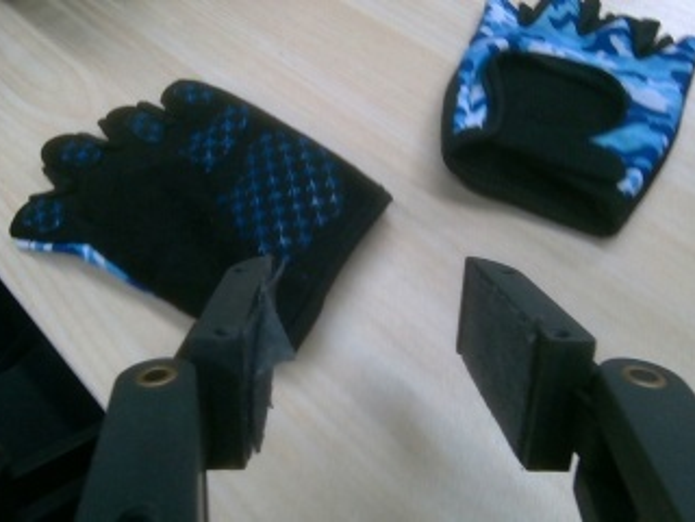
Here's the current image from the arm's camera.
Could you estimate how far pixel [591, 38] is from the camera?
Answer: approximately 20.3 cm
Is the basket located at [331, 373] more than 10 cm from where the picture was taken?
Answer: I can't see the basket here.
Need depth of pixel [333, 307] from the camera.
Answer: approximately 15.4 cm
